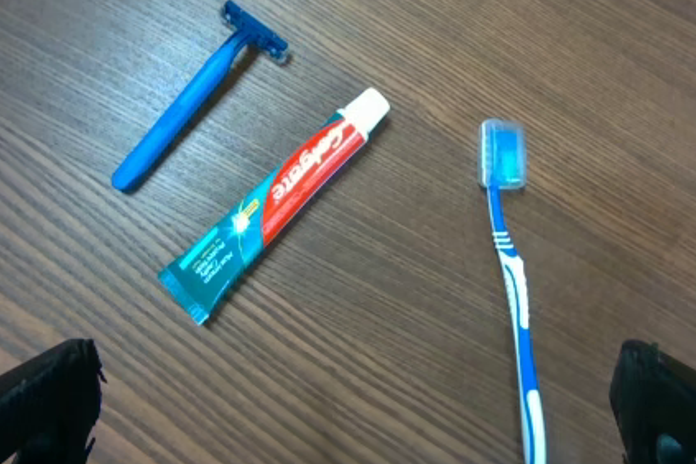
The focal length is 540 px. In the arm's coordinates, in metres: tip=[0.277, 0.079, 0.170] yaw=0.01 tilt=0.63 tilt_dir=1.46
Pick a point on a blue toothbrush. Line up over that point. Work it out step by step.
Blue toothbrush: at (502, 152)
Going straight down, the gripper lands at: (325, 301)
Error right in the picture ≈ 0.093 m
Error up in the picture ≈ 0.079 m
Picture right, in the arm's axes = (cos(yaw), sin(yaw)) = (cos(0.01), sin(0.01)) = (1.000, 0.010)
Picture up, in the arm's axes = (-sin(yaw), cos(yaw)) = (-0.010, 1.000)
Move = error right × picture right + error up × picture up = 0.093 × (1.000, 0.010) + 0.079 × (-0.010, 1.000) = (0.092, 0.080) m
Goal = tip + move = (0.277, 0.079) + (0.092, 0.080) = (0.369, 0.159) m
Distance to move = √(0.092² + 0.080²) = 0.122 m
Lined up already (within 0.02 m)? 0.122 ≥ 0.02, so no
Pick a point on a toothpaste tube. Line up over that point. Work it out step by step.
Toothpaste tube: at (199, 277)
Going straight down, the gripper lands at: (325, 301)
Error right in the picture ≈ -0.062 m
Error up in the picture ≈ 0.012 m
Picture right, in the arm's axes = (cos(yaw), sin(yaw)) = (cos(0.01), sin(0.01)) = (1.000, 0.010)
Picture up, in the arm's axes = (-sin(yaw), cos(yaw)) = (-0.010, 1.000)
Move = error right × picture right + error up × picture up = -0.062 × (1.000, 0.010) + 0.012 × (-0.010, 1.000) = (-0.062, 0.011) m
Goal = tip + move = (0.277, 0.079) + (-0.062, 0.011) = (0.215, 0.090) m
Distance to move = √((-0.062)² + 0.011²) = 0.063 m
Lined up already (within 0.02 m)? 0.063 ≥ 0.02, so no
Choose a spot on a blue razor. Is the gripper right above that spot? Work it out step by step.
Blue razor: at (254, 35)
Going straight down, the gripper lands at: (325, 301)
Error right in the picture ≈ -0.041 m
Error up in the picture ≈ 0.136 m
Picture right, in the arm's axes = (cos(yaw), sin(yaw)) = (cos(0.01), sin(0.01)) = (1.000, 0.010)
Picture up, in the arm's axes = (-sin(yaw), cos(yaw)) = (-0.010, 1.000)
Move = error right × picture right + error up × picture up = -0.041 × (1.000, 0.010) + 0.136 × (-0.010, 1.000) = (-0.042, 0.136) m
Goal = tip + move = (0.277, 0.079) + (-0.042, 0.136) = (0.235, 0.215) m
Distance to move = √((-0.042)² + 0.136²) = 0.142 m
Lined up (within 0.02 m)? 0.142 ≥ 0.02, so no
